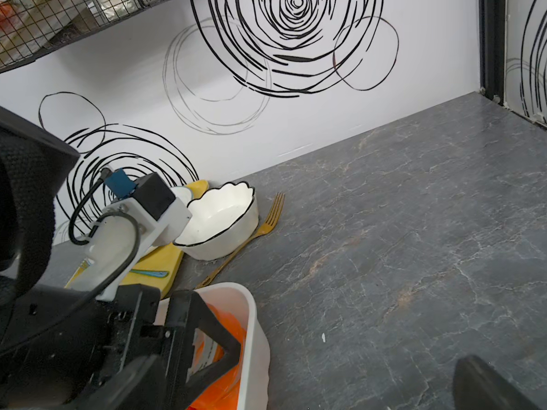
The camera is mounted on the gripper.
Given the gripper's current pointing direction, how far ahead of the fingertips is the gold fork (centimetres)? A rough figure will do. Write numbers in words.
Thirty-three centimetres.
For alignment with the gold fork, would you move the gripper left or right?
Left.
